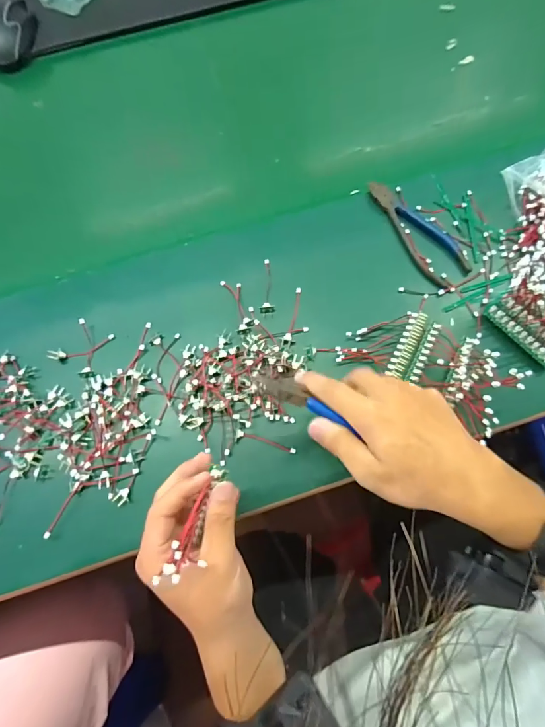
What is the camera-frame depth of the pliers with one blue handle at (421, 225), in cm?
42.9
